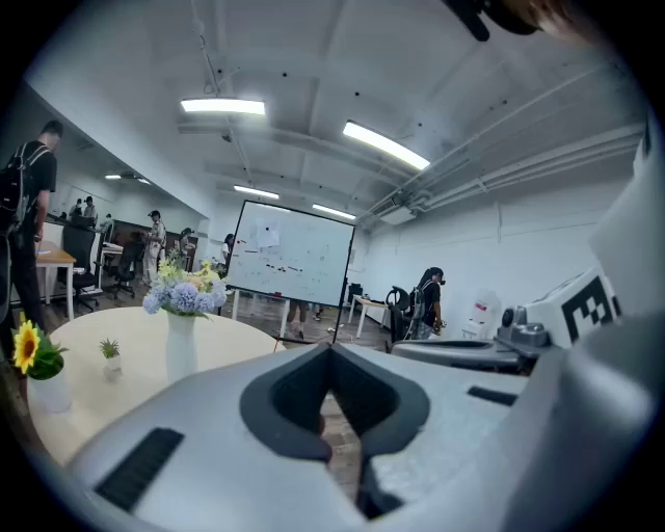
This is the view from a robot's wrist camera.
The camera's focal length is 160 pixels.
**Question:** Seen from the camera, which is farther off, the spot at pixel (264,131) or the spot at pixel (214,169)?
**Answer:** the spot at pixel (214,169)

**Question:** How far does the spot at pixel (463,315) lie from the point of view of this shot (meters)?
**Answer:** about 2.04 m

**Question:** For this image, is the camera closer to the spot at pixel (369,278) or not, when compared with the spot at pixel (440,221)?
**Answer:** nope

